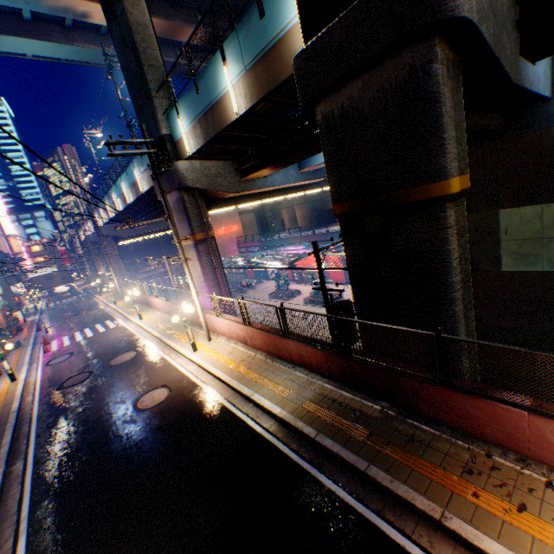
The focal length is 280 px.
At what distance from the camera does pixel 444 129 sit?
230 inches

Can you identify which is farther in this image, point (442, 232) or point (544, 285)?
point (544, 285)

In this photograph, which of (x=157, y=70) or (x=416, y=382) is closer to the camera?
(x=416, y=382)

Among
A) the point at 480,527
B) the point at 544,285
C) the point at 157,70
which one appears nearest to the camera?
the point at 480,527

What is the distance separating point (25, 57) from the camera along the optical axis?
85.9 feet

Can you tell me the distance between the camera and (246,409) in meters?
8.43

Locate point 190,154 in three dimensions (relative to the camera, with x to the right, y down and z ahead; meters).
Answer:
(-4.76, -6.71, 15.17)

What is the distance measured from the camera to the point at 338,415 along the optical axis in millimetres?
7086

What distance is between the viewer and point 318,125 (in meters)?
7.91

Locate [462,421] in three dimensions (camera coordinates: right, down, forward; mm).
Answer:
(3839, 2997, 5727)

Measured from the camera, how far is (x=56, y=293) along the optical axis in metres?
56.4

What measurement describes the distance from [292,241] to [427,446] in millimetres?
37625

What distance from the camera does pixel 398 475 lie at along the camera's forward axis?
528 centimetres

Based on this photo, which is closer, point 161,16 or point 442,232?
point 442,232

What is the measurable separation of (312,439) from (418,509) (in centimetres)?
245

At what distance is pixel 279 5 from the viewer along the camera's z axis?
328 inches

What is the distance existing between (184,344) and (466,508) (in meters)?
12.3

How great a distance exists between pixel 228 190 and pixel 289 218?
55.2 meters

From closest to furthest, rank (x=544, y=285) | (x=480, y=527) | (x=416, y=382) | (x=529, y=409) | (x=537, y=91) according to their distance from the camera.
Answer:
(x=480, y=527)
(x=529, y=409)
(x=416, y=382)
(x=537, y=91)
(x=544, y=285)

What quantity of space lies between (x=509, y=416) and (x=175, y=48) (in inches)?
1568

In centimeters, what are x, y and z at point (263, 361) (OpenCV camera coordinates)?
(-51, 323, 1059)

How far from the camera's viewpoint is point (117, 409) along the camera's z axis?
10.2 m

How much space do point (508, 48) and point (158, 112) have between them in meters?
15.5
